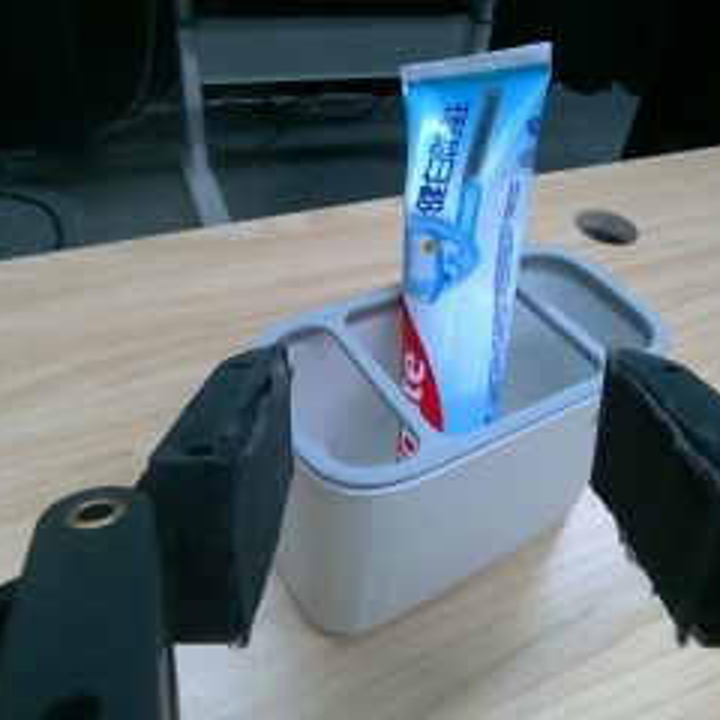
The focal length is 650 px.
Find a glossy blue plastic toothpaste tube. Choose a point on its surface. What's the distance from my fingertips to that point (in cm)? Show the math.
Where the fingertips would meet: pixel (440, 403), depth ≈ 11.4 cm
Glossy blue plastic toothpaste tube: pixel (475, 97), depth ≈ 22.6 cm
Forward = object depth − fingertip depth = 22.6 − 11.4 = 11.2 cm
Right of the fingertips ≈ 2.2 cm
Down from the fingertips ≈ -9.9 cm
Total distance = √(forward² + right² + down²) = √(11.2² + 2.2² + (-9.9)²) = 15.1 cm
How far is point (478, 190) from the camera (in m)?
0.221
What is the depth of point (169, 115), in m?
1.892
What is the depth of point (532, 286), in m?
0.279
